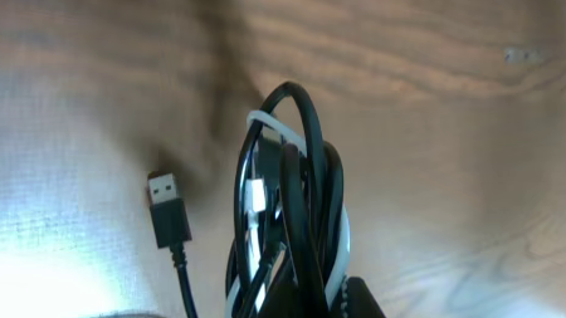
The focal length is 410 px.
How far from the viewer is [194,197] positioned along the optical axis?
21.9 centimetres

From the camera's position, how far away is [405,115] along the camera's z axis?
301 millimetres

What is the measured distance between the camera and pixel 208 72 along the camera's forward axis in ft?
0.681

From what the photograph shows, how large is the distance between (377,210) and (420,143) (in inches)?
2.58

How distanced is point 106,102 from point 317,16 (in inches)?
4.89

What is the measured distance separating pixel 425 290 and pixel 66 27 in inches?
13.80

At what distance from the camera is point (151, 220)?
209 millimetres

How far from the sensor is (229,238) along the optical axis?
237mm

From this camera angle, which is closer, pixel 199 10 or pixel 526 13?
pixel 199 10

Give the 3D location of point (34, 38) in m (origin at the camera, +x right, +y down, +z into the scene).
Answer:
(-0.095, -0.047, 0.166)

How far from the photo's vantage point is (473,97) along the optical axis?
1.146ft

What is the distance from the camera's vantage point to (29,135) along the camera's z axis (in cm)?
17.2

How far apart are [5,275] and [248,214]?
103 millimetres

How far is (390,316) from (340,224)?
0.286 metres

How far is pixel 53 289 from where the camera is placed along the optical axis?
0.626 ft

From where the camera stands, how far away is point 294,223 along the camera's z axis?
0.089m

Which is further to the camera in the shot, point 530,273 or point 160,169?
point 530,273

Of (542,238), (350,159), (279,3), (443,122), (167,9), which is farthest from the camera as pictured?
(542,238)

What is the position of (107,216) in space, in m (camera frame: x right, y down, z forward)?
(-0.080, 0.027, 0.196)

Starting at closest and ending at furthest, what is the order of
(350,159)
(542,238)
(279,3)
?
(279,3) < (350,159) < (542,238)

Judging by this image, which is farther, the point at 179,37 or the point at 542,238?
the point at 542,238

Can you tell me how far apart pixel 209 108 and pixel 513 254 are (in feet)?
1.447

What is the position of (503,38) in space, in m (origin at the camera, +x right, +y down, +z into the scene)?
(0.204, -0.112, 0.357)
